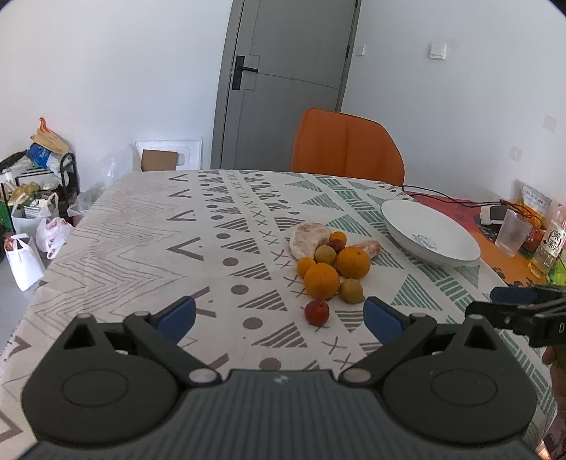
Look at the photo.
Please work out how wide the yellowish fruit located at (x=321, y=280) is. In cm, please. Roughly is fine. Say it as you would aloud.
four centimetres
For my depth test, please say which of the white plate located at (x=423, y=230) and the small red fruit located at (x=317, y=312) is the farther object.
the white plate
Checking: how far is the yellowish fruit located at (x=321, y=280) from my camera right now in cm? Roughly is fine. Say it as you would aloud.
twenty-seven centimetres
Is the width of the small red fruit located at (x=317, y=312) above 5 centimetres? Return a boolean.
false
